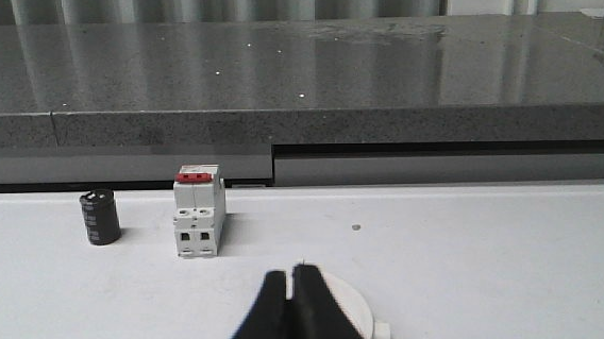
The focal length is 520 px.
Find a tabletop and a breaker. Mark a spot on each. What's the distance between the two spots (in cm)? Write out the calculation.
Tabletop: pixel (505, 274), depth ~ 44.0 cm
Breaker: pixel (199, 213), depth ~ 45.9 cm
Gap in the image plane ~ 26.4 cm
Depth gap = 45.9 - 44.0 = 1.9 cm
Distance = sqrt(gap in the image plane**2 + depth gap**2) = sqrt(26.4**2 + 1.9**2) = 26.5 cm
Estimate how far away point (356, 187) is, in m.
0.59
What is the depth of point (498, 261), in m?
0.46
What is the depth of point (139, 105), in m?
0.56
